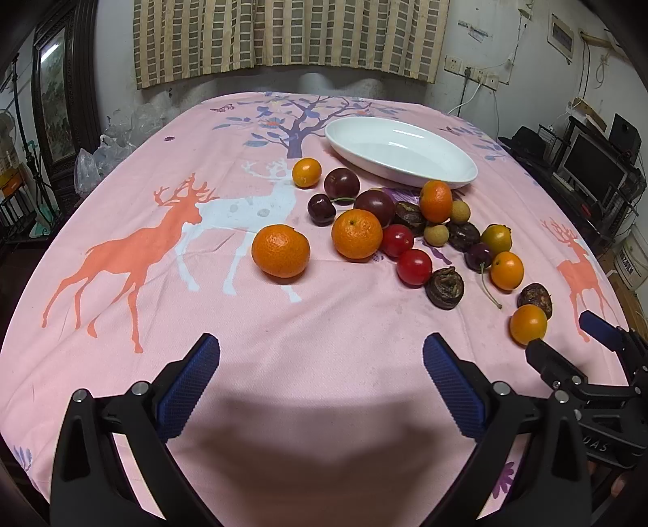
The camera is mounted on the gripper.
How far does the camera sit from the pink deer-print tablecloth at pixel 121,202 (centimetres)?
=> 25.3 centimetres
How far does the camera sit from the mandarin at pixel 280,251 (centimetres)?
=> 17.7 centimetres
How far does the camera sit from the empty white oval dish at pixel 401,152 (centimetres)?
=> 38.8 centimetres
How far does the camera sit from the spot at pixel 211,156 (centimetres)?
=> 33.6 centimetres
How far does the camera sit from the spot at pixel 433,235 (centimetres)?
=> 22.9 centimetres
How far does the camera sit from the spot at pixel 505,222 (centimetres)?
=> 27.8 centimetres
